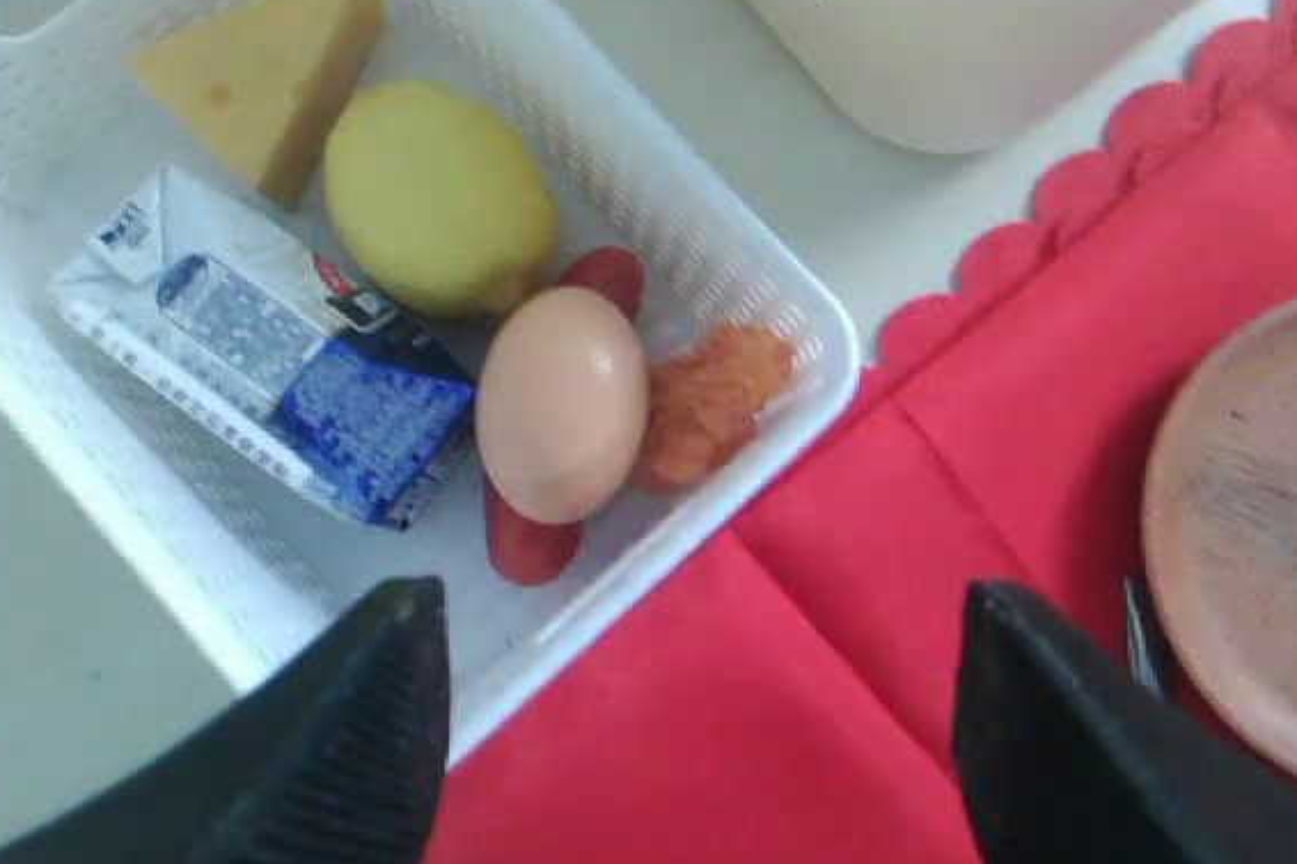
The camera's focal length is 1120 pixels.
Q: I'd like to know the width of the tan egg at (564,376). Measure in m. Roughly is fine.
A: roughly 0.04 metres
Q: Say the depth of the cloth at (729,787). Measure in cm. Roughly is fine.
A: roughly 31 centimetres
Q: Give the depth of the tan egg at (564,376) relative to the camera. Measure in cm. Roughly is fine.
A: roughly 26 centimetres
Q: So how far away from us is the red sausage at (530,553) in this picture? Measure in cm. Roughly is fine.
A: roughly 29 centimetres
